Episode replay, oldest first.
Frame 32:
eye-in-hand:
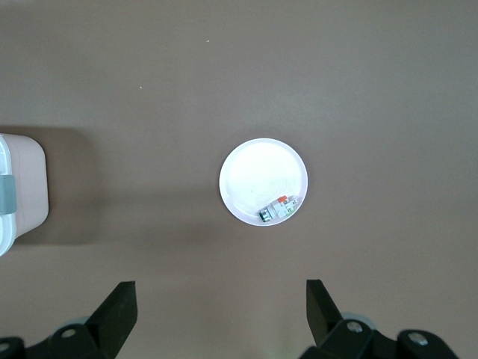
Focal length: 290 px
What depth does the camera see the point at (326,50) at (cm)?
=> The camera is separated from the point at (326,50) by 59.2 cm.
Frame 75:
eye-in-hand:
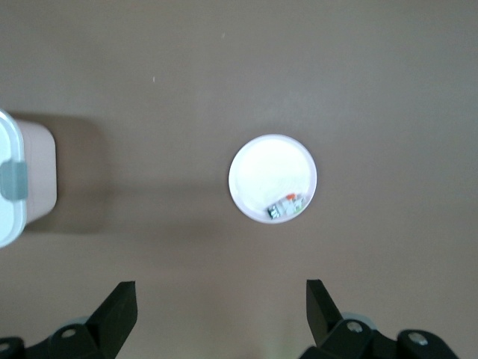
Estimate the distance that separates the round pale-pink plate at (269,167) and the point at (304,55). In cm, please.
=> Taking depth into account, the round pale-pink plate at (269,167) and the point at (304,55) are 24.2 cm apart.
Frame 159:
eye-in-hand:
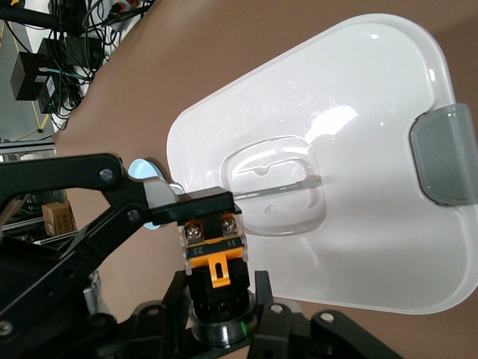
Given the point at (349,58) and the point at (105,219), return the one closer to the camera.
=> Of the point at (349,58) and the point at (105,219), the camera is closer to the point at (105,219).
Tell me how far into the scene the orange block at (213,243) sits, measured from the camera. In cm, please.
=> The depth of the orange block at (213,243) is 13.1 cm.
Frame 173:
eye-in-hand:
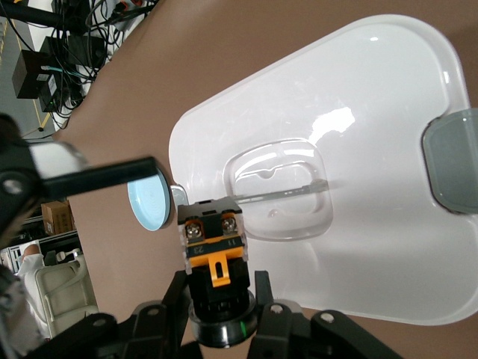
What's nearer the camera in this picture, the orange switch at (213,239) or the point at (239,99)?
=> Of the orange switch at (213,239) and the point at (239,99), the lower depth value goes to the orange switch at (213,239).
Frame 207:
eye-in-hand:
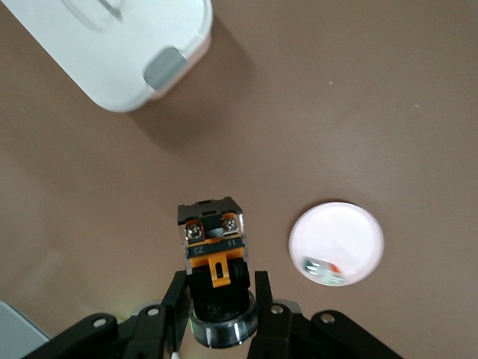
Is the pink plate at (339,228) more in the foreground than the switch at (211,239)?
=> No.
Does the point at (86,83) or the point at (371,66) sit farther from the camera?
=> Between the point at (86,83) and the point at (371,66), the one lying at greater depth is the point at (371,66).
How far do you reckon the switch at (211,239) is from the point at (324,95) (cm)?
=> Measured in 3D, the distance from the switch at (211,239) to the point at (324,95) is 50.1 cm.
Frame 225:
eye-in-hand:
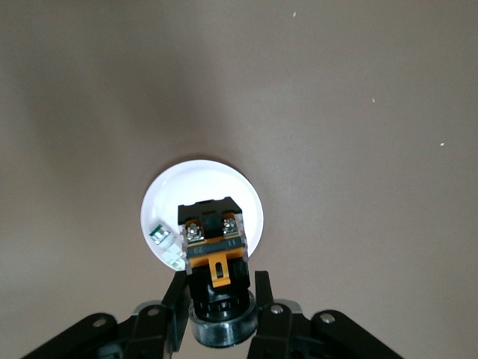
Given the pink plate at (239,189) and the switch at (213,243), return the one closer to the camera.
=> From the camera's viewpoint, the closer of the pink plate at (239,189) and the switch at (213,243) is the switch.
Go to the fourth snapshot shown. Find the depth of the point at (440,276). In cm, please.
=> The range from the camera to the point at (440,276) is 20.3 cm.
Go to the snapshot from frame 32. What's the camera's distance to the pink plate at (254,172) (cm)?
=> The photo places the pink plate at (254,172) at a depth of 61.8 cm.
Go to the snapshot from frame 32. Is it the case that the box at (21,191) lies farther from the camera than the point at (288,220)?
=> No.
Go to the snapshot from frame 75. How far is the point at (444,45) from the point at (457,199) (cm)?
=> The straight-line distance between the point at (444,45) and the point at (457,199) is 32.6 cm.
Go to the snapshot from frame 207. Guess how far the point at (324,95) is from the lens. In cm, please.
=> The point at (324,95) is at a depth of 56.2 cm.
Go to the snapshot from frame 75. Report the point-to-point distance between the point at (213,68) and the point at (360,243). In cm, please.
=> A straight line from the point at (213,68) to the point at (360,243) would be 49.7 cm long.
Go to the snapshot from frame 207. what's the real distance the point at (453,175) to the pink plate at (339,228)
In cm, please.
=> The estimated distance from the pink plate at (339,228) to the point at (453,175) is 24.1 cm.
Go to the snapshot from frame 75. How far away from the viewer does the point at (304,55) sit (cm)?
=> The distance from the camera to the point at (304,55) is 59.4 cm.
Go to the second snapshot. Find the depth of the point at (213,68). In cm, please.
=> The point at (213,68) has a depth from the camera of 59.7 cm.
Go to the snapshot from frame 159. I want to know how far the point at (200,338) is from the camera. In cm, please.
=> Seen from the camera, the point at (200,338) lies at a depth of 13.2 cm.
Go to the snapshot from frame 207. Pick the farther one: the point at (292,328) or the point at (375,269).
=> Looking at the point at (292,328) and the point at (375,269), the one further back is the point at (375,269).
